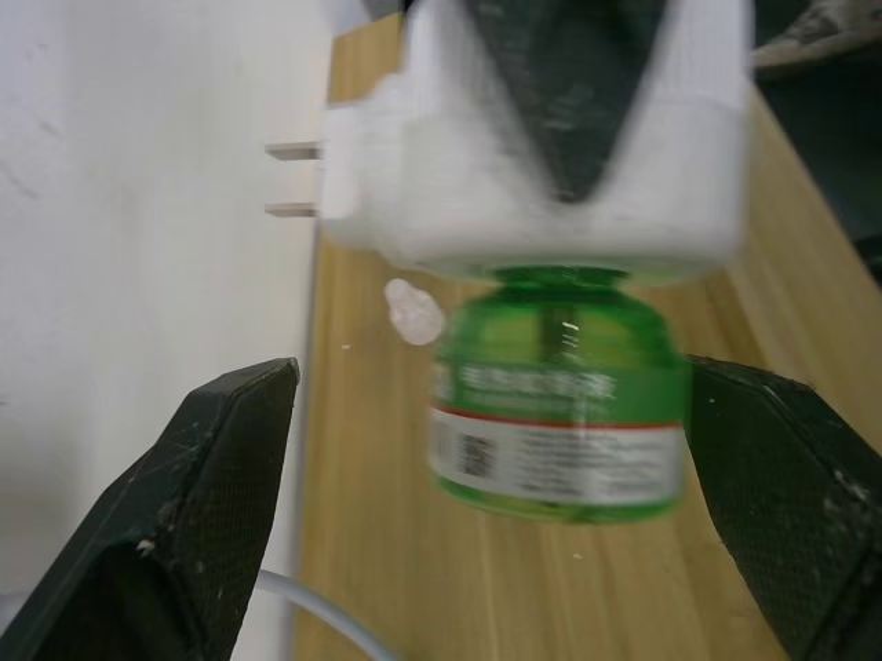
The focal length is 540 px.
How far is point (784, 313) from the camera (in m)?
0.250
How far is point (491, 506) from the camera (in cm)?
7.7
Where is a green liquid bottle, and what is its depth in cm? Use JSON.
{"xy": [558, 415], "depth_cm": 7.6}
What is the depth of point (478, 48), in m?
0.067
